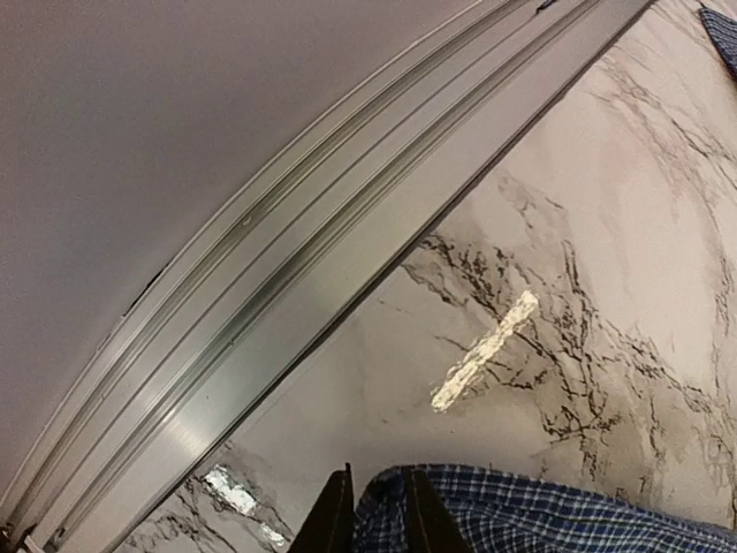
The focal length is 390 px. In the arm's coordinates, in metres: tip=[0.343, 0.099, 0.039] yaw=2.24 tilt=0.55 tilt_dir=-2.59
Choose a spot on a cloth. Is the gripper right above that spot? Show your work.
Cloth: pixel (504, 513)
Going straight down, the gripper lands at: (373, 448)
Error right in the image ~ 0.050 m
Error up in the image ~ -0.032 m
Image right, in the arm's axes = (cos(yaw), sin(yaw)) = (cos(2.24), sin(2.24)) = (-0.620, 0.784)
Image up, in the arm's axes = (-sin(yaw), cos(yaw)) = (-0.784, -0.620)
Move = error right * image right + error up * image up = 0.050 * (-0.620, 0.784) + (-0.032) * (-0.784, -0.620) = (-0.006, 0.059) m
New position = tip + move = (0.343, 0.099) + (-0.006, 0.059) = (0.337, 0.158) m
Length of the move = sqrt((-0.006)**2 + 0.059**2) = 0.059 m
Lined up (within 0.02 m)? 0.059 >= 0.02, so no
